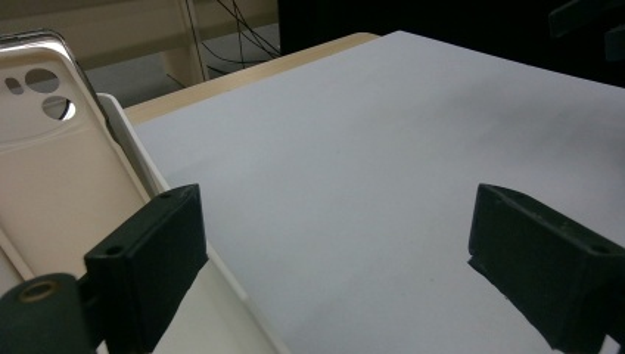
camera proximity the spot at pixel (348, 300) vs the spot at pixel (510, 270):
spot at pixel (510, 270)
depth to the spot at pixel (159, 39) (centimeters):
151.3
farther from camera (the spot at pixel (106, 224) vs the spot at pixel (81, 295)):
spot at pixel (106, 224)
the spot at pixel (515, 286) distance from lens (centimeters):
8.0
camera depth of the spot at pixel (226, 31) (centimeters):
168.6
